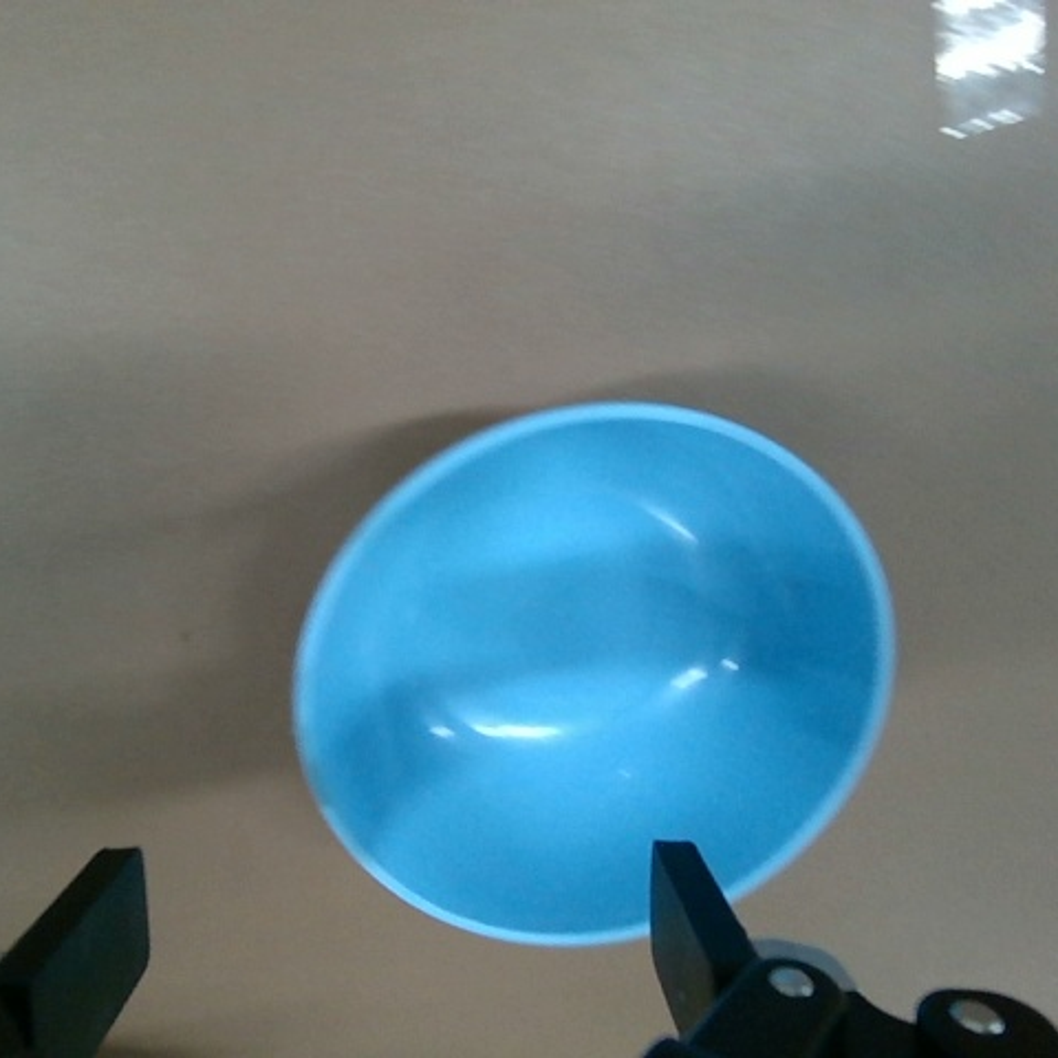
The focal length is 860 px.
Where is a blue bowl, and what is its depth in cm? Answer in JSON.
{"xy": [605, 633], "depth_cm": 23.4}
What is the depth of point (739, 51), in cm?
20.1
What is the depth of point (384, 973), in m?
0.28
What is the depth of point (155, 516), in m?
0.22
